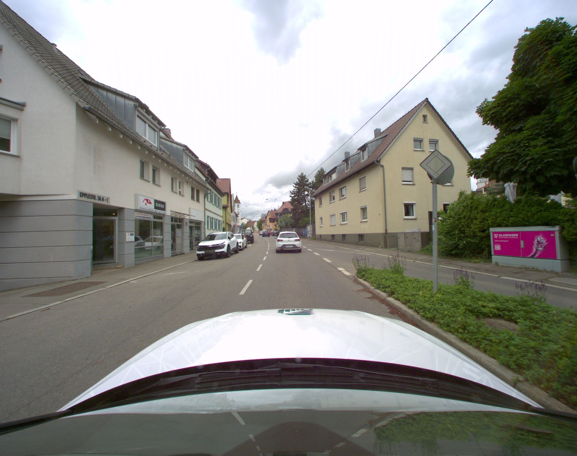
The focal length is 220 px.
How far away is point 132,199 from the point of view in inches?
430

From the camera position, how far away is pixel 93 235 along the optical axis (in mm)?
8587

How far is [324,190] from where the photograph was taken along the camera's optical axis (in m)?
28.8

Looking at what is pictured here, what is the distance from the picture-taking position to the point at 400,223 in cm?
1751

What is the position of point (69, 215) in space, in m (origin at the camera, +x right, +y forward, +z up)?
(-8.11, 7.85, 0.39)

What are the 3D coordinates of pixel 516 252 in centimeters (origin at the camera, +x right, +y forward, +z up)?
(854, 823, -98)

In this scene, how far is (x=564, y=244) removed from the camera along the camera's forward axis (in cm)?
729

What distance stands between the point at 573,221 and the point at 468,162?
445cm

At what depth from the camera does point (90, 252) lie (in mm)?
8371

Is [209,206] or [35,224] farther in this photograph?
[209,206]

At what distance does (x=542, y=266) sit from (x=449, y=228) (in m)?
3.65

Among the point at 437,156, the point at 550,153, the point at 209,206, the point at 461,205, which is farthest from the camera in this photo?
the point at 209,206

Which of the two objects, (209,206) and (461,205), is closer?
(461,205)

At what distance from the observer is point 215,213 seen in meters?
26.8

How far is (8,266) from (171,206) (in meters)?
7.94

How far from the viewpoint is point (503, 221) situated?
8692 millimetres

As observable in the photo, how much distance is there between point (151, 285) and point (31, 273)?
503 cm

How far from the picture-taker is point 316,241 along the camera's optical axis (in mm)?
29724

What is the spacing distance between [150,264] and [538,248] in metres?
16.9

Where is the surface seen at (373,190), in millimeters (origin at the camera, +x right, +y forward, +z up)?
(6891, 18466, 3103)

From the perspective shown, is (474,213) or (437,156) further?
(474,213)

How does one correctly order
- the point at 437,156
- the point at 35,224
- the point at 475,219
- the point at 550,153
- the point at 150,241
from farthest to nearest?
the point at 150,241
the point at 475,219
the point at 35,224
the point at 550,153
the point at 437,156

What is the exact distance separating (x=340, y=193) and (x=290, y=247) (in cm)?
1378
